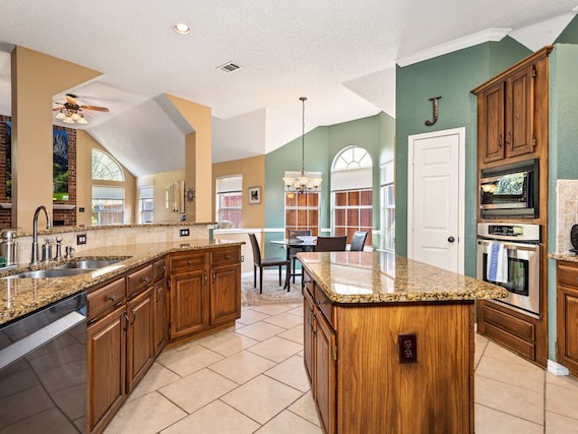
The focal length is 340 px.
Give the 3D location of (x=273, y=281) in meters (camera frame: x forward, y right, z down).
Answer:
(5.89, -0.27, 1.12)

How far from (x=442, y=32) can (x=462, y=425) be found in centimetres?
319

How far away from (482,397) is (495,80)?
2.54 meters

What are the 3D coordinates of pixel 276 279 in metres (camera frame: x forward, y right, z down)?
(6.08, -0.22, 1.12)

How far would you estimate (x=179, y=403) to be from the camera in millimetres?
2063

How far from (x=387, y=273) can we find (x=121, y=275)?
147 cm

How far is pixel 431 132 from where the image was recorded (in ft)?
11.5

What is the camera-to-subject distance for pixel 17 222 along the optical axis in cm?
322

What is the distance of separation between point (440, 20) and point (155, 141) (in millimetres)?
5669

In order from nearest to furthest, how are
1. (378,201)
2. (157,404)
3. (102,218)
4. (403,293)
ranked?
(403,293) → (157,404) → (378,201) → (102,218)

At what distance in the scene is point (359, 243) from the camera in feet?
17.4

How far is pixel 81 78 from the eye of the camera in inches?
146

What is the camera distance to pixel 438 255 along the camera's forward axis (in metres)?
3.45

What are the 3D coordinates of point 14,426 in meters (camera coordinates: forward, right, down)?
(1.07, -0.87, 0.67)

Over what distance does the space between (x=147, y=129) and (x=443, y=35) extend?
5.23 metres

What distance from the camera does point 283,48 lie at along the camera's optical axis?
3387 mm

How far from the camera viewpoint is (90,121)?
23.1ft

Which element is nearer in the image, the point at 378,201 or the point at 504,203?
the point at 504,203

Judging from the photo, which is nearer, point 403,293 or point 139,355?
point 403,293

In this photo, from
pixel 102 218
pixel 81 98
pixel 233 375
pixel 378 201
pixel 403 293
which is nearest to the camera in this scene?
pixel 403 293

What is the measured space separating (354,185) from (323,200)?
2.50ft

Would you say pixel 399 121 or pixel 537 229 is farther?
pixel 399 121

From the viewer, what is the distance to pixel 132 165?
8876 mm
